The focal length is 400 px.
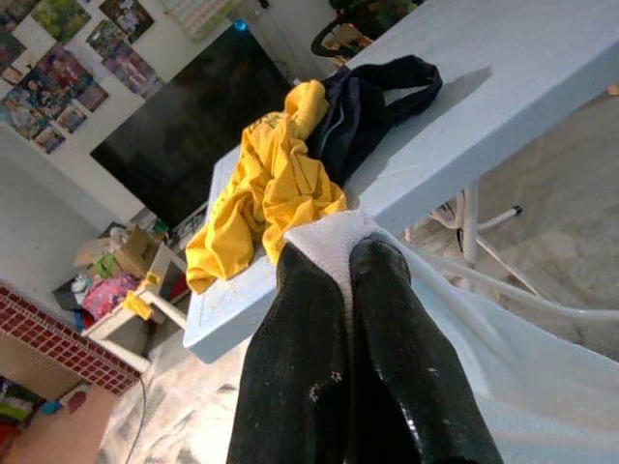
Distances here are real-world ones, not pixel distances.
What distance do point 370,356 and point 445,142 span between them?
0.46 metres

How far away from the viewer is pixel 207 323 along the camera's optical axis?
520 millimetres

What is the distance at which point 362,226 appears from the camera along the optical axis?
0.326ft

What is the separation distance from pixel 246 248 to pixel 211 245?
49 millimetres

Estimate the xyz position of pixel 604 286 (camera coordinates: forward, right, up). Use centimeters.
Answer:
(94.1, 70.7, -13.3)

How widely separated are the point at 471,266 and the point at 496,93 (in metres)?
0.41

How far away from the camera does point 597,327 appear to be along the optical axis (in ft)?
2.91

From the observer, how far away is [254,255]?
0.56m

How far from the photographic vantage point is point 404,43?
2.840ft

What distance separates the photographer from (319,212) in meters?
0.50

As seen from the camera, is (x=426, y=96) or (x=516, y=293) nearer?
(x=426, y=96)

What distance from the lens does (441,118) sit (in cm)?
52.2

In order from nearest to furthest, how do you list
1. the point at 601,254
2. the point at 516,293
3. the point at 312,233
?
the point at 312,233
the point at 516,293
the point at 601,254

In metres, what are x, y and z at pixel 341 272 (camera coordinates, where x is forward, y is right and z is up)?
(0.078, 0.006, -0.008)

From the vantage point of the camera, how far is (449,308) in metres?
0.13

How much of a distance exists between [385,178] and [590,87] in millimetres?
241

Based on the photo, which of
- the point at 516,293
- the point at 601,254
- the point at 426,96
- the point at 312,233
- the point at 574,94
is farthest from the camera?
the point at 601,254

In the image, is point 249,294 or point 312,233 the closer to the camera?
point 312,233

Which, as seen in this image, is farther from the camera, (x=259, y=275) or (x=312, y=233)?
(x=259, y=275)

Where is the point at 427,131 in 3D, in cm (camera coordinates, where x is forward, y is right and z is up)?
(52.1, 15.4, 13.2)

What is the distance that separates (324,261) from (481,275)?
2.575ft

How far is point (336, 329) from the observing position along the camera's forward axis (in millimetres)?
64

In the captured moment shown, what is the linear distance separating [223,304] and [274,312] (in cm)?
48.0
